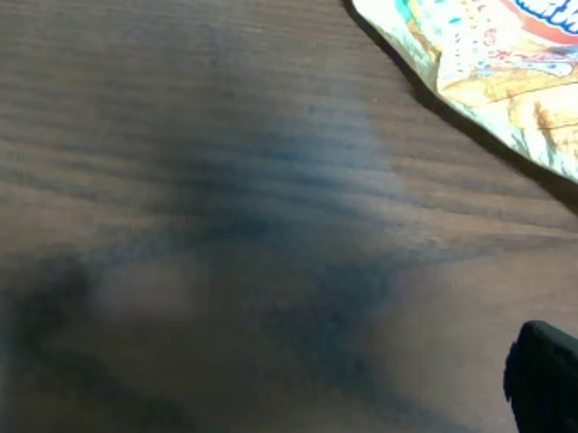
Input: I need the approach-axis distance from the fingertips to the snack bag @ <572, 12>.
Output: That'd be 0.118 metres.
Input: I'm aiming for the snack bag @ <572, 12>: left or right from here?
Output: Confirmed: right.
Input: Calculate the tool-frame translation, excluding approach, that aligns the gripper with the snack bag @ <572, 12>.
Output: Go 0.114 metres to the right and 0.035 metres up.
